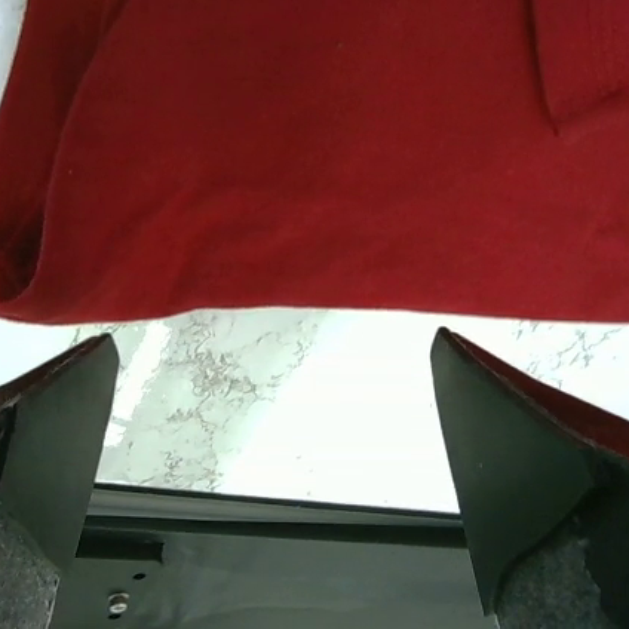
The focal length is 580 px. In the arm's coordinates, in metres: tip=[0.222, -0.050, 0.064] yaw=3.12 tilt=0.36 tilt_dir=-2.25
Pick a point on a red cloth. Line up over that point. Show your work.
Red cloth: at (468, 113)
Spot straight below the gripper: (234, 240)
Offset right in the picture ≈ 0.077 m
Offset up in the picture ≈ 0.038 m
Picture right, in the arm's axes = (cos(yaw), sin(yaw)) = (cos(3.12), sin(3.12)) = (-1.000, 0.022)
Picture up, in the arm's axes = (-sin(yaw), cos(yaw)) = (-0.022, -1.000)
Move = offset right × picture right + offset up × picture up = 0.077 × (-1.000, 0.022) + 0.038 × (-0.022, -1.000) = (-0.078, -0.036) m
New position = tip + move = (0.222, -0.050) + (-0.078, -0.036) = (0.144, -0.086) m
Distance to move = √((-0.078)² + (-0.036)²) = 0.086 m
Already lined up (within 0.02 m)? 0.086 ≥ 0.02, so no
